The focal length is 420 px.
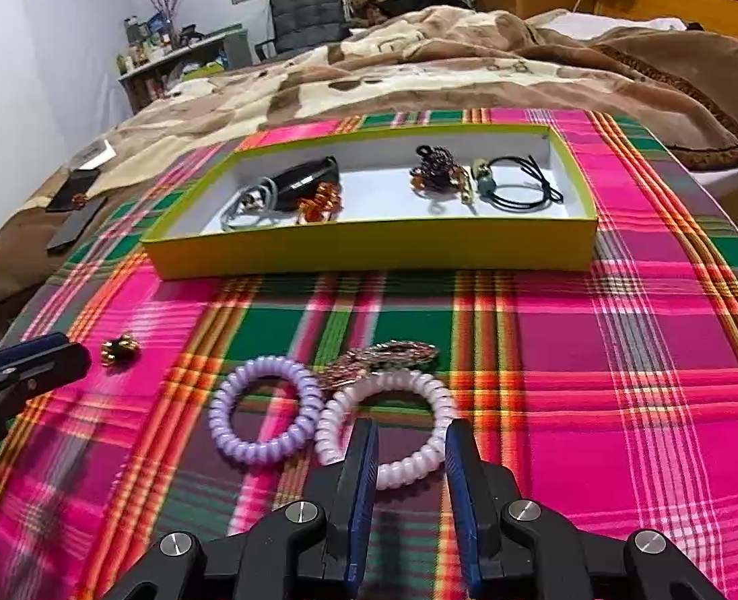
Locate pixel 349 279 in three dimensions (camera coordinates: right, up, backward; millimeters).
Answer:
(-11, 12, -232)

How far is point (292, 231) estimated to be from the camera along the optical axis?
221 millimetres

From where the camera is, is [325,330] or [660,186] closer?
[325,330]

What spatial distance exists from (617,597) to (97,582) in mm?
186

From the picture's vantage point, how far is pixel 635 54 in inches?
27.14

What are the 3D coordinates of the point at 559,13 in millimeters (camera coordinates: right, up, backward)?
(834, 1358, -1430)

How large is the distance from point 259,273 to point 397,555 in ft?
0.60

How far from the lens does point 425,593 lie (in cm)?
10.5

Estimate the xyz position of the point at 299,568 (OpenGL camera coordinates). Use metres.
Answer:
(-0.014, -0.050, -0.065)

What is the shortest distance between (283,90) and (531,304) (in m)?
0.91

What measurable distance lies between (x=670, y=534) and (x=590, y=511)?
3.3cm

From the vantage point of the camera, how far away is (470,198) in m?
0.27

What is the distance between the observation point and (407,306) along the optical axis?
20.7cm

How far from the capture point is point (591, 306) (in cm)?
18.3

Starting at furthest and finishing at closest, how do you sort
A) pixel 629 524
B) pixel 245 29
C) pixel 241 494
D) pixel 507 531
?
1. pixel 245 29
2. pixel 241 494
3. pixel 629 524
4. pixel 507 531

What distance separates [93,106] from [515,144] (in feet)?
7.87

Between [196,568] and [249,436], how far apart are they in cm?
10.5

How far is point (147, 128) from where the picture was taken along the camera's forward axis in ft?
2.99

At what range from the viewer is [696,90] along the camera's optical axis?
1.793 ft

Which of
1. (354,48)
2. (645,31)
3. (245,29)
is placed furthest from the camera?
(245,29)

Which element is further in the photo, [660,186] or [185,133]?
[185,133]

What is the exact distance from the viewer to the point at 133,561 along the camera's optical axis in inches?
4.86

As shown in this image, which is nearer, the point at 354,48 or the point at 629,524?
the point at 629,524
